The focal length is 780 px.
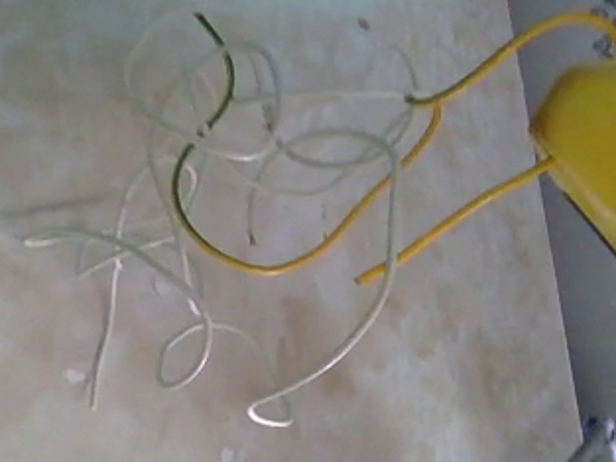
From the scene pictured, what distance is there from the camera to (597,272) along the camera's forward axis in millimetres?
710

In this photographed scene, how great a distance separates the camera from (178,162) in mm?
297

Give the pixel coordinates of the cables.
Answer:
(189, 189)

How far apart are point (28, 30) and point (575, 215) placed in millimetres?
565

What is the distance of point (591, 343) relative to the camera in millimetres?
720

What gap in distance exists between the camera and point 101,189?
263 millimetres

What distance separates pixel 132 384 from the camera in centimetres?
26.3

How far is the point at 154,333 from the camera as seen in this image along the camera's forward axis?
275 mm

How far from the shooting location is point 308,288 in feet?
1.18

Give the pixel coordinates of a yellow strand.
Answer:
(317, 250)

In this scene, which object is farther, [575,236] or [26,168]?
[575,236]

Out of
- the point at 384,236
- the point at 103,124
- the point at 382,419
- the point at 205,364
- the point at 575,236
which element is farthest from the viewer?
the point at 575,236

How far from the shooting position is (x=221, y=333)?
306mm

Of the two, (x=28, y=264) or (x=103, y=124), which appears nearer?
(x=28, y=264)

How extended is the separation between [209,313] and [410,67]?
241 millimetres

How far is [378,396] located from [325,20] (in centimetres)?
19.3

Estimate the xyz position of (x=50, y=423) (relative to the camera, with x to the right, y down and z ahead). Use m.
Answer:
(-0.080, 0.060, 0.232)

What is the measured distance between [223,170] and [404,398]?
17.5cm

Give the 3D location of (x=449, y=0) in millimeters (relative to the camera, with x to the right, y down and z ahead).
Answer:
(93, -154, 542)
